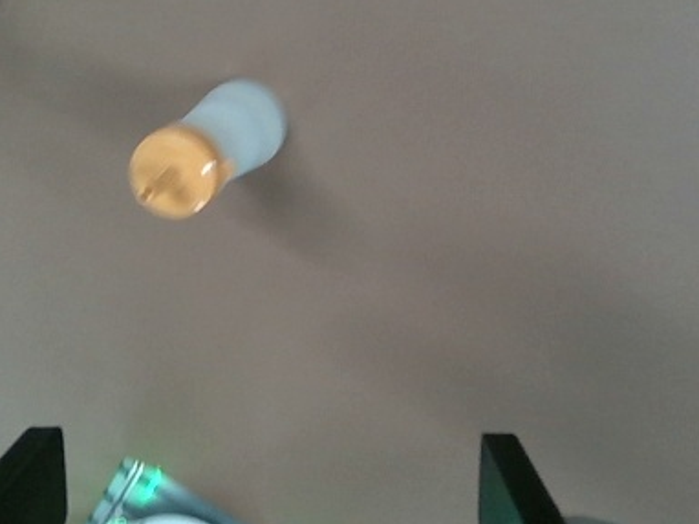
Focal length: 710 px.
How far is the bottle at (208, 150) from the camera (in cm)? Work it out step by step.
Real size ≈ 4.6 cm
Edges: (185, 118), (229, 179)
Apparent size = √((229 − 185)² + (179 − 118)²) = 75 px
Distance = focal length × real size / apparent size = 710 × 4.6 / 75 = 43.5 cm
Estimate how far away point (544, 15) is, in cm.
51.1
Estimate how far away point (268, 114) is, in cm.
53.6
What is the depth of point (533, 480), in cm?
12.7
